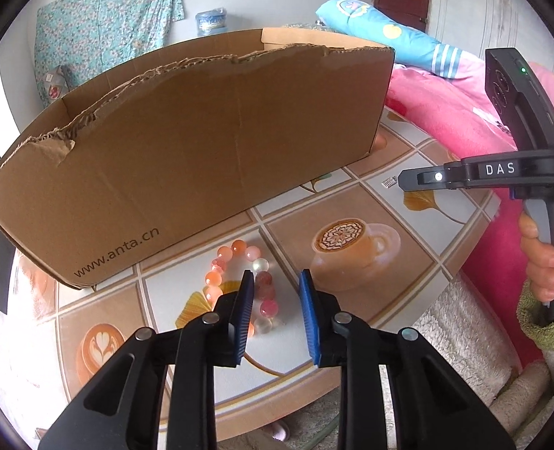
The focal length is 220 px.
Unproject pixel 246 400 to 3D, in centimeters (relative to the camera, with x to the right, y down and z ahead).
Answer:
(-1.6, 9.2, 8.8)

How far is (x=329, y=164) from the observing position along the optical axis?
0.181 metres

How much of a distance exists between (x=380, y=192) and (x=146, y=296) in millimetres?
198

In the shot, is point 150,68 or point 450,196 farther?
point 150,68

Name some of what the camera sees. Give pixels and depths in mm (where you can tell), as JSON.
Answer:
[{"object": "pink blanket", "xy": [456, 112]}, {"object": "cardboard box", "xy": [204, 137], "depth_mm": 103}, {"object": "fluffy grey cover", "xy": [468, 336]}]

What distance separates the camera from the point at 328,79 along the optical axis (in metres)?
0.113

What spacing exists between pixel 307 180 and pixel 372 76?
0.103m

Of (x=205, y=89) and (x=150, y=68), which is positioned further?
(x=150, y=68)

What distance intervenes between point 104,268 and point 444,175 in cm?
25.6

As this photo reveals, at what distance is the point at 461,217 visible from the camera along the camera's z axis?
15.7cm

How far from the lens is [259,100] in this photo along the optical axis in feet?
0.341

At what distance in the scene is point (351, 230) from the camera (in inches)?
6.02

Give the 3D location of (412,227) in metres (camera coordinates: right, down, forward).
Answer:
(0.108, 0.002, 0.153)

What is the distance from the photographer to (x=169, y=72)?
0.068m

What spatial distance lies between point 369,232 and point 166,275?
146 mm

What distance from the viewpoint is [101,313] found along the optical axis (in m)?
0.111

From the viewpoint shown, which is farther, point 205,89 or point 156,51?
point 156,51

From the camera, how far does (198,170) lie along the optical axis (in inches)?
4.58
